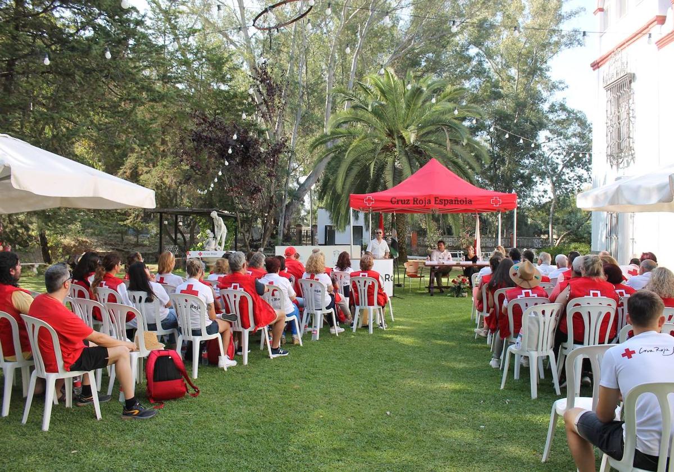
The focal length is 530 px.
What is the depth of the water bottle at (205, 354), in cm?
606.2
